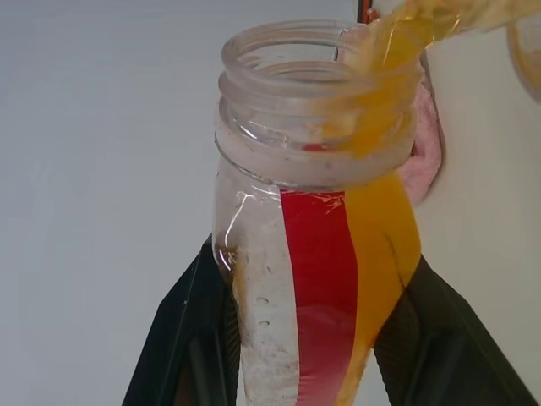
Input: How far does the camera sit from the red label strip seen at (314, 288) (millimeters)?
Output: 64 mm
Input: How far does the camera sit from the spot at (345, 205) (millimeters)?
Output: 66 mm
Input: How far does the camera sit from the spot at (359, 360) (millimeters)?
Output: 72 mm
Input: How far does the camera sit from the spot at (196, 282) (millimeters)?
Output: 68 mm
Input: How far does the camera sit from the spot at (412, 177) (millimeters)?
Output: 410 mm
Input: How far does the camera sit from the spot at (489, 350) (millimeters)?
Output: 62 mm
